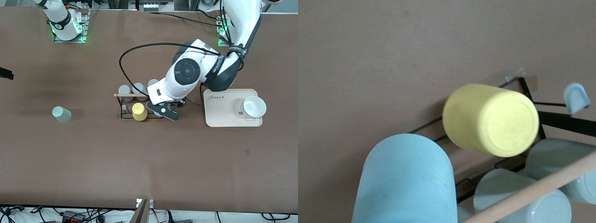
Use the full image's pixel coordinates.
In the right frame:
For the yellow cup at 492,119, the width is 6.0 cm.
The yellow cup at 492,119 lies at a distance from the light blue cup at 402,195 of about 11.7 cm.
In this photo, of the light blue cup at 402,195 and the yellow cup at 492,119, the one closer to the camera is the light blue cup.
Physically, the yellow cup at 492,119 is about 10.0 cm in length.
